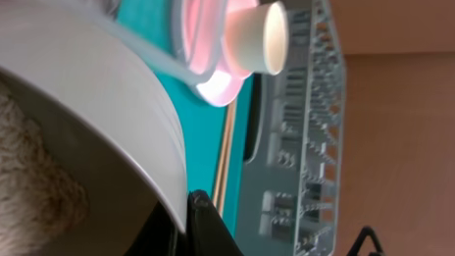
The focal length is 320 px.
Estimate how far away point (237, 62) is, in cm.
34.0
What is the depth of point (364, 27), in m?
0.908
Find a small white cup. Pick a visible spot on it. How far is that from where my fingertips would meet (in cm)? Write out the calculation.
Where the fingertips would meet: at (181, 202), depth ~ 9.5 cm
Small white cup: at (257, 26), depth ~ 31.5 cm
Forward = object depth - fingertip depth = 31.5 - 9.5 = 22.0 cm
Right of the fingertips ~ 7.2 cm
Down from the fingertips ~ -9.6 cm
Total distance = sqrt(forward**2 + right**2 + down**2) = sqrt(22.0**2 + 7.2**2 + (-9.6)**2) = 25.1 cm
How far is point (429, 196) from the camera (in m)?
0.945
